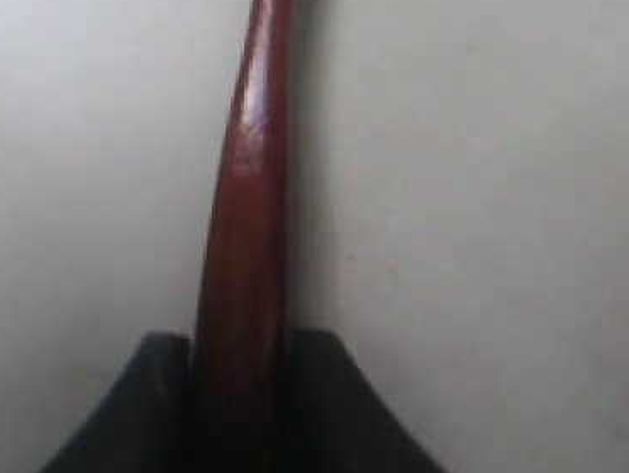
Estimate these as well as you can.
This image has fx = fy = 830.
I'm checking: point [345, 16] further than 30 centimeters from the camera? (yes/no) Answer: No
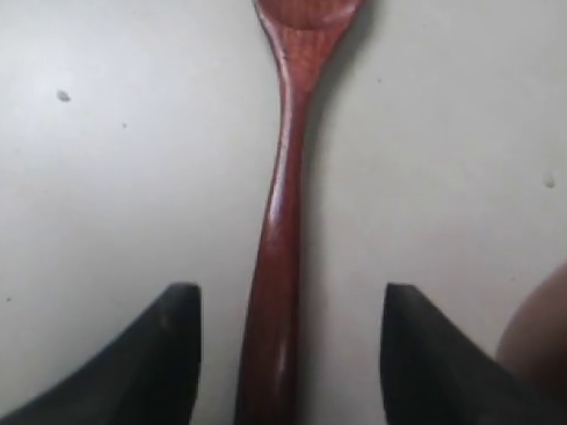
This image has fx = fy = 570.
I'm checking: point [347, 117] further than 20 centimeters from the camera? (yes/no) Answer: No
